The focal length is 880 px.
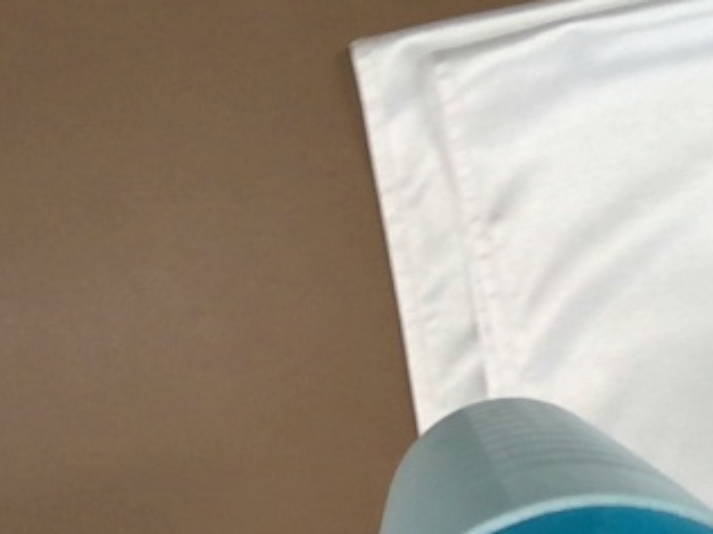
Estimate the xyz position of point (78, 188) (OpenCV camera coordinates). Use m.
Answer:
(-0.160, -0.044, 0.523)

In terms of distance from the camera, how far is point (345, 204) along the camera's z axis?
19.99 inches

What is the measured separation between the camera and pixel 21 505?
1.706 ft

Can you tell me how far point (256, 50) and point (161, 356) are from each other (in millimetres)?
184

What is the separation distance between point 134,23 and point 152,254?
132mm

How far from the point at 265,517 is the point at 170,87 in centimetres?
25.4

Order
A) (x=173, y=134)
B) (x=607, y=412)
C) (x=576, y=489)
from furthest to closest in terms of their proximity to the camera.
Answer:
(x=173, y=134) > (x=607, y=412) > (x=576, y=489)

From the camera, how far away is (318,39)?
51.2 centimetres

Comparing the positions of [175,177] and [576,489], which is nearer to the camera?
[576,489]

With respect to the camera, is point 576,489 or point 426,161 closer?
point 576,489

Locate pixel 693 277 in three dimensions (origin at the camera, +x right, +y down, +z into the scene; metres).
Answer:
(0.191, 0.006, 0.485)

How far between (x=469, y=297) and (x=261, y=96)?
0.542 ft

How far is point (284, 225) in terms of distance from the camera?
0.51m

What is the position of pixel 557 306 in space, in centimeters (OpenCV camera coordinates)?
(11.5, 2.3, 49.1)

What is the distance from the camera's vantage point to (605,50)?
19.39 inches

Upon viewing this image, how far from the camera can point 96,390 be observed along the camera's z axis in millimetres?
518

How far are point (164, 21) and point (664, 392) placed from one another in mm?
356

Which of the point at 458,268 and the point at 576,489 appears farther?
the point at 458,268

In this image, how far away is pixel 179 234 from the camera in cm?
51.6

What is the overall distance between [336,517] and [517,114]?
0.829 ft

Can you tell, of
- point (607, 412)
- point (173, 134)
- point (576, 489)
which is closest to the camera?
point (576, 489)

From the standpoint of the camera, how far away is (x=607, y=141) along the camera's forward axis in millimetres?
492

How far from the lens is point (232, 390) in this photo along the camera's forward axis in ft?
1.68
